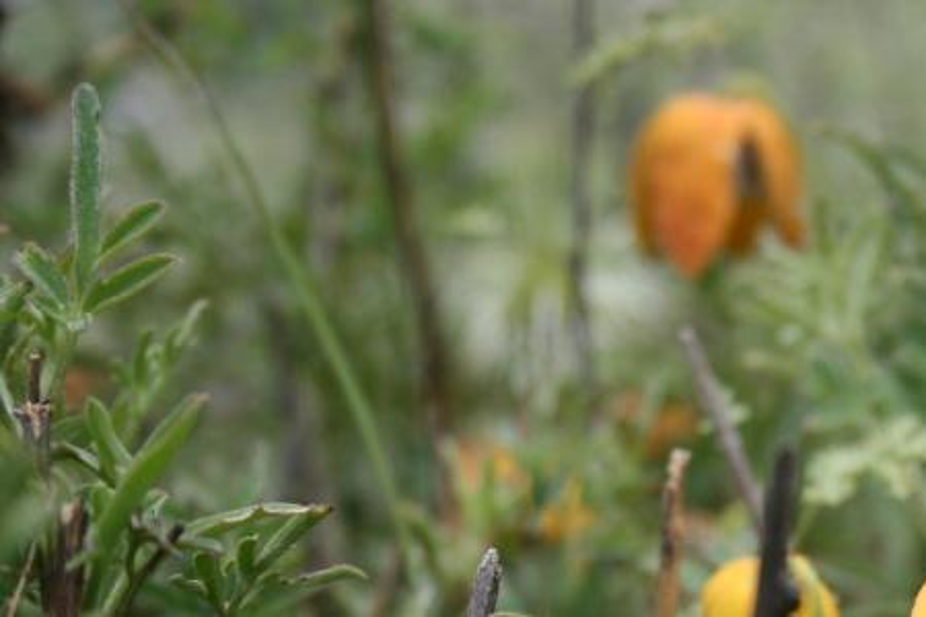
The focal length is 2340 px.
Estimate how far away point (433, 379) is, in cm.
60.4
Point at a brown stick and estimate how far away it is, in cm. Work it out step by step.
Position in the image: (723, 424)
Endpoints: (684, 328), (760, 531)
Apparent size = √((760 - 684)² + (531 - 328)²) = 217 px
Actual size ≈ 4.0 cm
Distance = focal length · actual size / apparent size = 2340 · 4.0 / 217 = 43.1 cm
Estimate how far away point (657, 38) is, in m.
0.582
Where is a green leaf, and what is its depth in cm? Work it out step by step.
Position in the image: (85, 184)
Endpoints: (79, 293), (85, 85)
Apparent size = √((85 - 79)² + (293 - 85)²) = 208 px
Actual size ≈ 3.1 cm
Distance = focal length · actual size / apparent size = 2340 · 3.1 / 208 = 34.9 cm
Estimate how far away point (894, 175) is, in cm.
50.6
